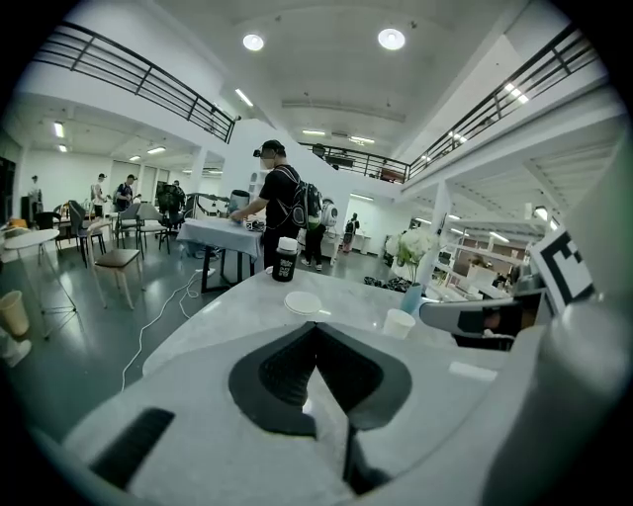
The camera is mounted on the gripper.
sensor-to-spot at (314, 141) distance - 505 cm
the spot at (434, 169) distance to camera - 258 cm
farther one between the spot at (206, 208) and the spot at (299, 155) - The spot at (299, 155)
the spot at (397, 300) camera distance - 57 cm
camera-to-spot at (404, 302) distance - 47 cm
